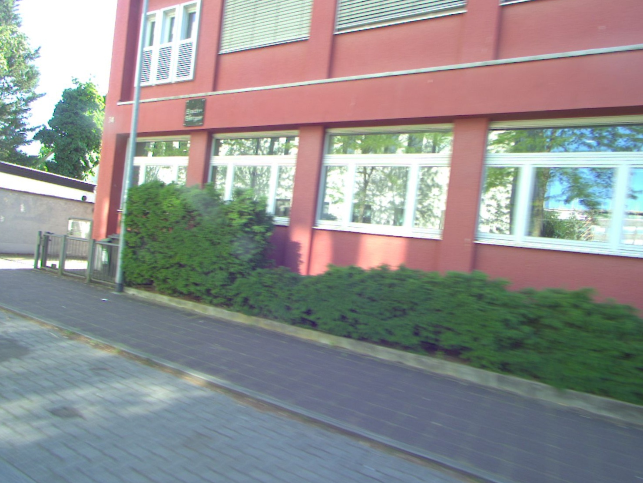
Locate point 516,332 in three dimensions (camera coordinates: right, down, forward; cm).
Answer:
(231, 104, 523)

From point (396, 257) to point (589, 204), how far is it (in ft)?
22.4

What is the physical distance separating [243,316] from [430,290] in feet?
10.2

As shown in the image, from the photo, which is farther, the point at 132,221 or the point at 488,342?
the point at 132,221

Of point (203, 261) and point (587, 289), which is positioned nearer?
point (587, 289)

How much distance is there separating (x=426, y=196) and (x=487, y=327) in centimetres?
811

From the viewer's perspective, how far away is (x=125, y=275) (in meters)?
8.35

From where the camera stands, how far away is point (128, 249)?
8295mm

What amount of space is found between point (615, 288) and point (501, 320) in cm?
225

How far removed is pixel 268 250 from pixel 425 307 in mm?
3196

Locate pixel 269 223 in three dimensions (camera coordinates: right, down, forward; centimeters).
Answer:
(-97, -32, 786)

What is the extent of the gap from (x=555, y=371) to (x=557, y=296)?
3.07ft

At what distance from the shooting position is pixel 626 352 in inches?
185

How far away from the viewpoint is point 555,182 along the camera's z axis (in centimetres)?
1150

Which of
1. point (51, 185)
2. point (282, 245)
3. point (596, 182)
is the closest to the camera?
point (282, 245)

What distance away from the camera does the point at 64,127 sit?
26.0m

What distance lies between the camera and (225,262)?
23.5ft

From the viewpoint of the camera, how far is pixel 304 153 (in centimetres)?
866

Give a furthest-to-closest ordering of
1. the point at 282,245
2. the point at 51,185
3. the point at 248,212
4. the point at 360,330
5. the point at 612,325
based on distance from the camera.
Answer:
the point at 51,185 → the point at 282,245 → the point at 248,212 → the point at 360,330 → the point at 612,325

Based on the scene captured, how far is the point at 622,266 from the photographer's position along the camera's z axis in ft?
20.6

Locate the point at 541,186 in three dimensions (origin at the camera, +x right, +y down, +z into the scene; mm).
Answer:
(5797, -1406, 11793)

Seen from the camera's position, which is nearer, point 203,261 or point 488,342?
point 488,342

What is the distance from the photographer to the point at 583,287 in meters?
6.44
